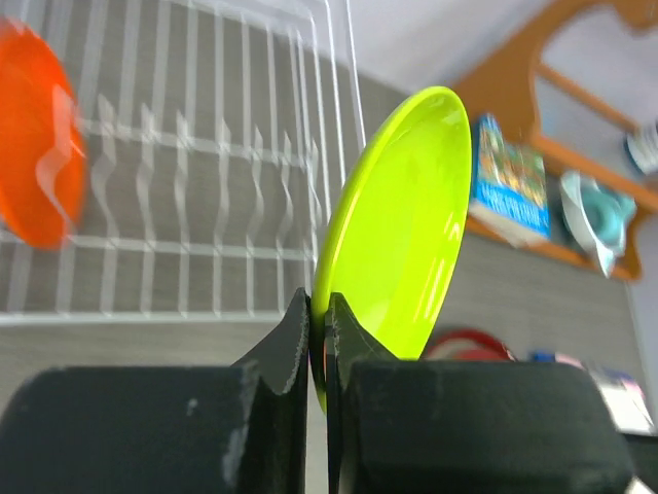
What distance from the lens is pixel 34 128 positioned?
28.0 cm

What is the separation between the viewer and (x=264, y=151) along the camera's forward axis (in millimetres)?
462

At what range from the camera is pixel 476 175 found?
52.8 centimetres

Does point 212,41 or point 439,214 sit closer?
point 439,214

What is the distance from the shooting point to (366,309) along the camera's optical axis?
209 mm

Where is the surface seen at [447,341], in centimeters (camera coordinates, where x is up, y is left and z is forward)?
(-10.9, -14.0, 47.9)

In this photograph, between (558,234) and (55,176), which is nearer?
(55,176)

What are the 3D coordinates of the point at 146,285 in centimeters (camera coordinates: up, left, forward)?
(-3.3, 16.5, 36.1)

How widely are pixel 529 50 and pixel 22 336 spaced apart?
56.8 cm

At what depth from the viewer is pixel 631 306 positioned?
2.379 feet

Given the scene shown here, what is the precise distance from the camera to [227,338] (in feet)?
1.25

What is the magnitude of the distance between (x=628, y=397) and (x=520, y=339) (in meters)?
0.20

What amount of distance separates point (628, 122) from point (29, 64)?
2.303 ft

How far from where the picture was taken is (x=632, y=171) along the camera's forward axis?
57.6 cm

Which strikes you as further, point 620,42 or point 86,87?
point 620,42

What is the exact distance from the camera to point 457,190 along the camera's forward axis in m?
0.23

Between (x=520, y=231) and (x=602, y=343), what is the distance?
27.4 centimetres
